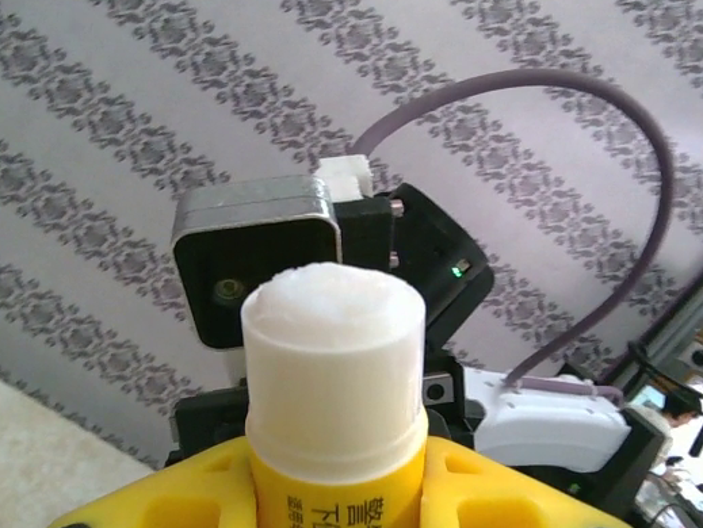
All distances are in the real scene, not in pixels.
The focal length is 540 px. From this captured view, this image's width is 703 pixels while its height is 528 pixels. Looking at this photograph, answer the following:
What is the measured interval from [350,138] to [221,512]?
2.135 ft

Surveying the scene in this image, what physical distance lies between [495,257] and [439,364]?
59.0cm

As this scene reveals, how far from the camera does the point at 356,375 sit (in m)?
0.061

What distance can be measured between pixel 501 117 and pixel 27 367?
72.1cm

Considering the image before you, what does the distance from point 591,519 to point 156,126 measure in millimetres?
684

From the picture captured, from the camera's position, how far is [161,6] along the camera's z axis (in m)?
0.628

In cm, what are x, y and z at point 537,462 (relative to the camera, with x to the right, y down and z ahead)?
(13.1, 14.0, 37.5)

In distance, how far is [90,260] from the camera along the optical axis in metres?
0.688

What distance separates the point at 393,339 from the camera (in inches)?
2.46

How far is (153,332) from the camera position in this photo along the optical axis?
28.31 inches

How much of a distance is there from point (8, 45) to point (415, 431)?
743 millimetres

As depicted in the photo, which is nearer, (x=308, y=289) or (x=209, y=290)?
(x=308, y=289)

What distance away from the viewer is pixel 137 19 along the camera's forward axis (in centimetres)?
62.8

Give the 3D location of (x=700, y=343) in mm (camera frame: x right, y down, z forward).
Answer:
(510, 116, 785)

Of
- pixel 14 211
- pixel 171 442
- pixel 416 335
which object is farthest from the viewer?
pixel 171 442

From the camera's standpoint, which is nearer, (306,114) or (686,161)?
(306,114)

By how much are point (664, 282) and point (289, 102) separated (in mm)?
592

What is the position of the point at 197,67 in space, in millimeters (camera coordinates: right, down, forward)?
(-189, -241, 648)

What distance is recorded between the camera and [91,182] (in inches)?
26.22

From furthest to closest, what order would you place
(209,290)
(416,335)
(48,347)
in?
(48,347) > (209,290) > (416,335)

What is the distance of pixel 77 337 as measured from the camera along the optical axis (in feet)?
2.323

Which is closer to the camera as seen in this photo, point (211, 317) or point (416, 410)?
point (416, 410)

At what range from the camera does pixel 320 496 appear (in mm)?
65
